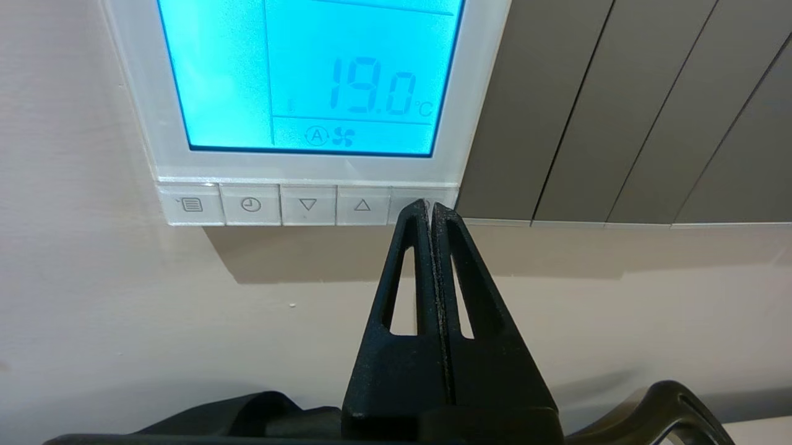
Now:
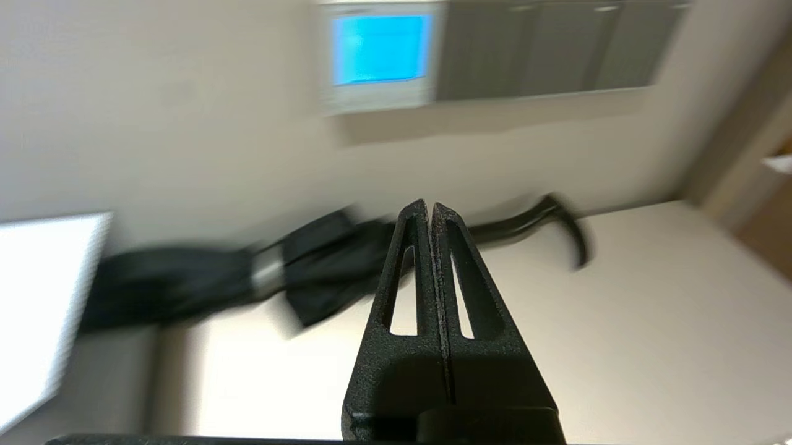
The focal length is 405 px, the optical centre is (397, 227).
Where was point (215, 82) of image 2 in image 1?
out of view
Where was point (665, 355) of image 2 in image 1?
out of view
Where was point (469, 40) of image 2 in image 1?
[614, 64]
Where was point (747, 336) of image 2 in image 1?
out of view
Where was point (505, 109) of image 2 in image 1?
[638, 236]
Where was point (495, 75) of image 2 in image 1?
[656, 168]
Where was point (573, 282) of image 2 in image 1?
out of view
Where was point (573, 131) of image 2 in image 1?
[754, 283]
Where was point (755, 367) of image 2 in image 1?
out of view
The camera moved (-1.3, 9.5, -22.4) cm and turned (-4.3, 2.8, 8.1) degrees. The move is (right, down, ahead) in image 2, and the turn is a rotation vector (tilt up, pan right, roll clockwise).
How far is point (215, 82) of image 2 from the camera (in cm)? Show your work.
In image 1: out of view, so can't triangulate
Depth ≈ 30.7 cm
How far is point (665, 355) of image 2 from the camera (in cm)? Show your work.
In image 1: out of view, so can't triangulate
Depth ≈ 38.8 cm
